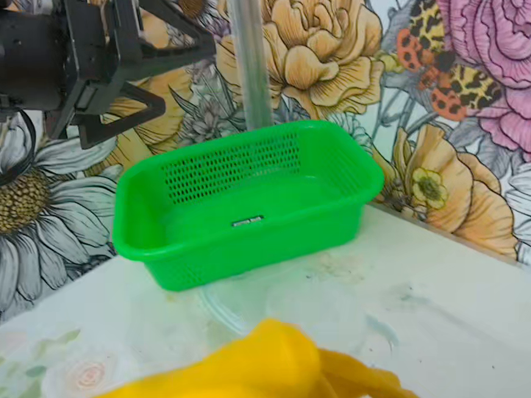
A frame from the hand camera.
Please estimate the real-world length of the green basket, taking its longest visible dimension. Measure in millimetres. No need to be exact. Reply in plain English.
Based on the photo, the length of the green basket is estimated at 370 mm.

